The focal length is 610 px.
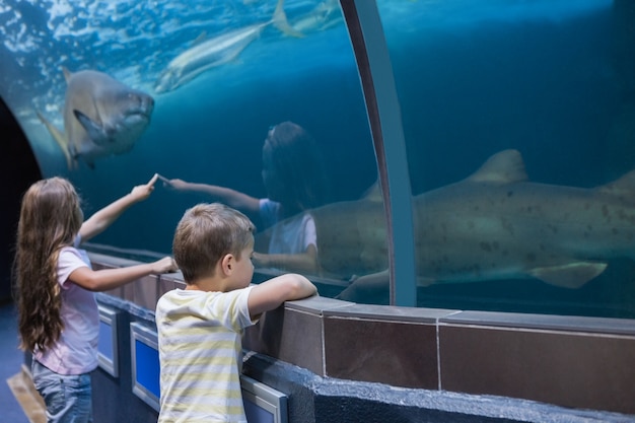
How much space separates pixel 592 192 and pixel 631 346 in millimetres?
3060

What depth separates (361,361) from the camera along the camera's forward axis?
5.30 ft

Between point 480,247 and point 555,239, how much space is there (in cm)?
52

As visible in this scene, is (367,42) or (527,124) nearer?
(367,42)

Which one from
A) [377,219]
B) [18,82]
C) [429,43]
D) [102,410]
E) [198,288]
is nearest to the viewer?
[198,288]

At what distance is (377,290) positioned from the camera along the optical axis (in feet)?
13.5

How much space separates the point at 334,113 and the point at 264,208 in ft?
3.67

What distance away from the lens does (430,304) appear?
4.73m

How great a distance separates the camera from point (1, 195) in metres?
11.5

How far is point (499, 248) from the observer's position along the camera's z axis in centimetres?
435

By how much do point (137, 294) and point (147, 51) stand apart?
13.4ft

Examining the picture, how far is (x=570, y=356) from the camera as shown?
1294 mm

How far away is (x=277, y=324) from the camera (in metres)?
1.86

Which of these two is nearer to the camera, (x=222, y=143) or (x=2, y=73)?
(x=222, y=143)

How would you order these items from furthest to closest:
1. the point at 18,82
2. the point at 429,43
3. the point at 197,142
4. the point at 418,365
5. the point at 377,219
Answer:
the point at 18,82
the point at 197,142
the point at 429,43
the point at 377,219
the point at 418,365

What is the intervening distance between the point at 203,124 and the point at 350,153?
2.54m

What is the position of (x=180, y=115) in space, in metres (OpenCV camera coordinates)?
(-1.48, -1.04, 6.55)

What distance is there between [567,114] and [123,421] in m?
3.58

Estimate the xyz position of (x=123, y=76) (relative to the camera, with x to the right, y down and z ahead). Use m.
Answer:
(-2.07, -1.44, 6.47)

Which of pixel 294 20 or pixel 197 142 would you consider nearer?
pixel 294 20

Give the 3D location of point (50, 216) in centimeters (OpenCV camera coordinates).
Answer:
(-116, 2, 264)

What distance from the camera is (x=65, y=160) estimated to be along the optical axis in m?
7.96

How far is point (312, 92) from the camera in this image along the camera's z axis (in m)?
5.02
